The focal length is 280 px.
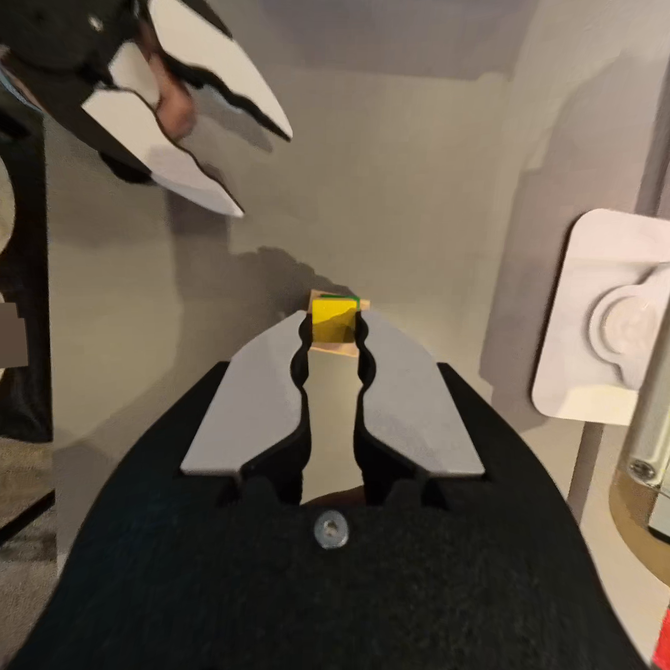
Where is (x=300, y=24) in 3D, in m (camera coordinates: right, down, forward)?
(-0.031, -0.279, 0.252)

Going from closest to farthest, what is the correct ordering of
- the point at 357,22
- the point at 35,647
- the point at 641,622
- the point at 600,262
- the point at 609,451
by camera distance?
the point at 35,647 → the point at 357,22 → the point at 600,262 → the point at 609,451 → the point at 641,622

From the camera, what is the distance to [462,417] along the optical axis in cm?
7.5

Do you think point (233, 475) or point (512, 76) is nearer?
point (233, 475)

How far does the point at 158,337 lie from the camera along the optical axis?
281mm

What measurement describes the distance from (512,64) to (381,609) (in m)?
0.41

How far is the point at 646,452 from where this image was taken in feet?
0.60

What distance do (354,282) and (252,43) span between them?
0.23 m

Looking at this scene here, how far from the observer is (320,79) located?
0.26 m

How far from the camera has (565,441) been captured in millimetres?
329

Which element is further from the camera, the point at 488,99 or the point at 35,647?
the point at 488,99

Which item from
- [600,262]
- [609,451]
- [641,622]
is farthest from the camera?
[641,622]

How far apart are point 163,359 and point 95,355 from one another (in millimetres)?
65

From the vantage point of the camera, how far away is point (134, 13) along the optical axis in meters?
0.15

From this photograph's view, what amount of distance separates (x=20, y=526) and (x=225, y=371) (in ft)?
2.83

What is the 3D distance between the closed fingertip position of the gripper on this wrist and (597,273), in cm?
32.4

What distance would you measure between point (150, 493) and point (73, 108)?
207mm

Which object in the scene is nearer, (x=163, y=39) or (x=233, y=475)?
(x=233, y=475)

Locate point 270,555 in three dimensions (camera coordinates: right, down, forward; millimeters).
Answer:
(-11, 36, 46)

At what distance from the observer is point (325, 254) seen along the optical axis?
0.28 m

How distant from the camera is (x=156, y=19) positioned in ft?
0.50

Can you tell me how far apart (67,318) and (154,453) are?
303 millimetres

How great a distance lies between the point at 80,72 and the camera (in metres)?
0.15

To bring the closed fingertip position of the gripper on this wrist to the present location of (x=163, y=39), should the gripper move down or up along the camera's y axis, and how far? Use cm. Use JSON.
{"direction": "up", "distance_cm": 15.4}

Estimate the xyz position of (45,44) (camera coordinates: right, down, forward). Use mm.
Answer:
(-143, -144, 139)

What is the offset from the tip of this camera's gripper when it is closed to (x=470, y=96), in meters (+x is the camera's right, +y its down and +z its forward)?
(0.131, -0.220, 0.127)

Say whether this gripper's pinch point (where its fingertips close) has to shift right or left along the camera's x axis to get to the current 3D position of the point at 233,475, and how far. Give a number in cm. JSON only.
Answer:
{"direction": "left", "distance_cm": 2.2}
